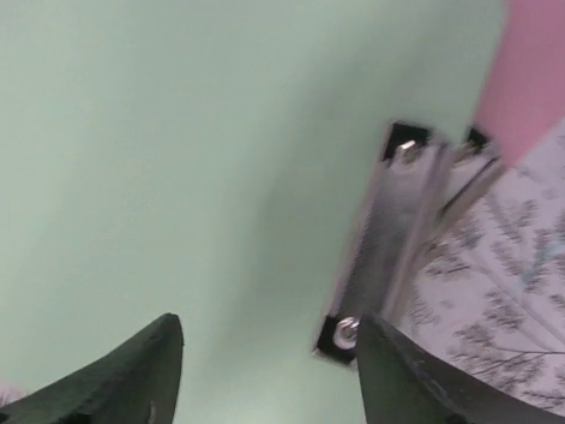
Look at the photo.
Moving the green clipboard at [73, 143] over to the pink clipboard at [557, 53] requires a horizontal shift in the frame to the right.
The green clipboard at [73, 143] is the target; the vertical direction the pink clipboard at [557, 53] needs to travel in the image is down.
